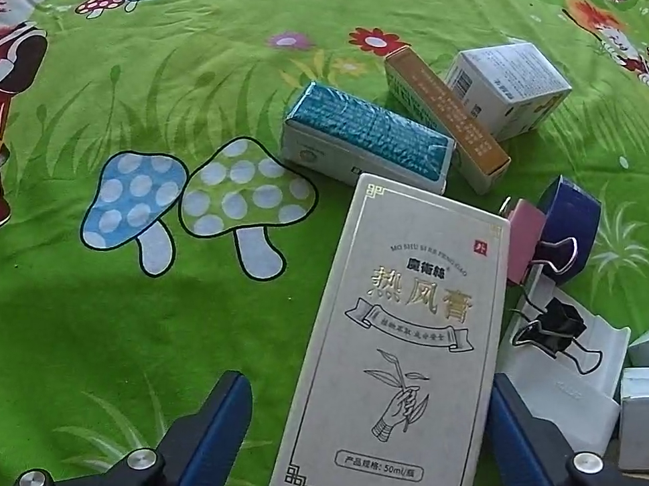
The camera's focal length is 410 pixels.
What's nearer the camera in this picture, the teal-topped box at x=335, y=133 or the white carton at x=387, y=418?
the white carton
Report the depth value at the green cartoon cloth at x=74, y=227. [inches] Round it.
approx. 6 in
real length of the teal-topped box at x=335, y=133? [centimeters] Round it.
approx. 7 cm
